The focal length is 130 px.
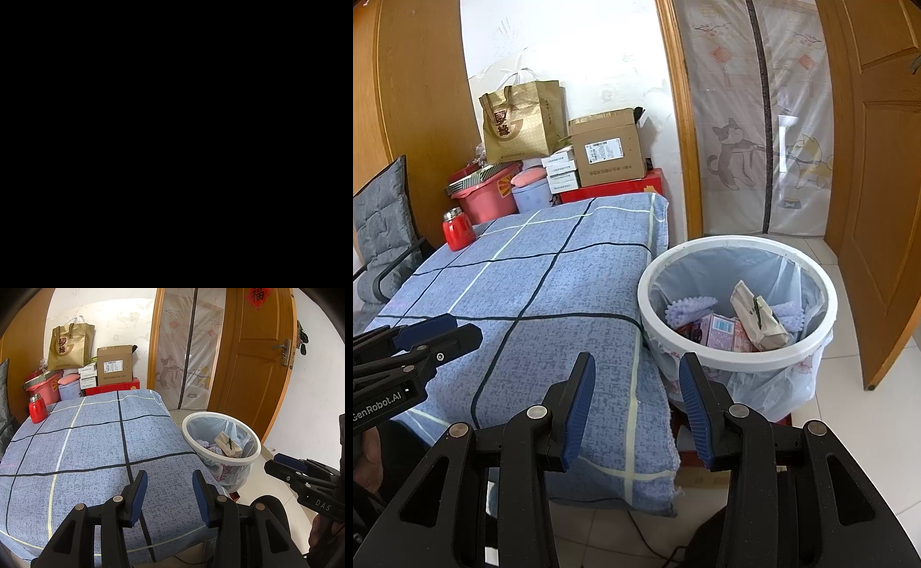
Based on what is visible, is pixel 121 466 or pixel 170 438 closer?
pixel 121 466

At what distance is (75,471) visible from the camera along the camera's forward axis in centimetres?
19.7

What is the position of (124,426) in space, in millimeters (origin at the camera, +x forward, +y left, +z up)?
(330, 123, 31)

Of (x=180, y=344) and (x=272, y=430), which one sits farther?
(x=180, y=344)

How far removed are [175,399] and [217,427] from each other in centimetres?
116.0

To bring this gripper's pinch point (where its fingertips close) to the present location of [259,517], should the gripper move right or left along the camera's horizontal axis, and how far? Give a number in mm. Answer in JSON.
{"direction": "right", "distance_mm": 51}

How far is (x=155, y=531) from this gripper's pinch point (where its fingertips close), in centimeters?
9.4

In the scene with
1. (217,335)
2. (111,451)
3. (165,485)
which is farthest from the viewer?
(217,335)

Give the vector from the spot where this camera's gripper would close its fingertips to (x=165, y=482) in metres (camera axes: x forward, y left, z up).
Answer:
(0.080, 0.010, -0.037)

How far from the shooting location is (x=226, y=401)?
124.3 cm

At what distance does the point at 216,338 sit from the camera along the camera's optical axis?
1149 mm

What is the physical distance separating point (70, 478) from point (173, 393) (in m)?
1.439

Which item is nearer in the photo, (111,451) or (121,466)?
(121,466)

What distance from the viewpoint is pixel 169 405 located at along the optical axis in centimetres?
156.1

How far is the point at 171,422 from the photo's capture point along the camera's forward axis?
0.377 metres

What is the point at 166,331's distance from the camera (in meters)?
0.996

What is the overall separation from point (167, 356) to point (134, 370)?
460 millimetres

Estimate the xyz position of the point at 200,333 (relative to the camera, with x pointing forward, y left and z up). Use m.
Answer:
(1.076, -0.321, 1.146)

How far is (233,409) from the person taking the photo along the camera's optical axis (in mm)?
1116

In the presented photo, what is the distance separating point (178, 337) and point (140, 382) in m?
0.655

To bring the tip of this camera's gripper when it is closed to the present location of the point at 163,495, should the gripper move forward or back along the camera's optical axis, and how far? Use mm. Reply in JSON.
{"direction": "forward", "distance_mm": 61}

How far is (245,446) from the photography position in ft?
1.282

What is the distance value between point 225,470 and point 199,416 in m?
0.217

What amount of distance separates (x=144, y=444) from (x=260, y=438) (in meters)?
0.783

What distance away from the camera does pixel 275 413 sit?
600mm

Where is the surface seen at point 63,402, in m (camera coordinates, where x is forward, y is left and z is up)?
(0.441, 0.489, 0.165)

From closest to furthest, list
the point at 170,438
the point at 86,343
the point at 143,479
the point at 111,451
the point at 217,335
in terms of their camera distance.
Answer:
the point at 143,479, the point at 111,451, the point at 170,438, the point at 86,343, the point at 217,335
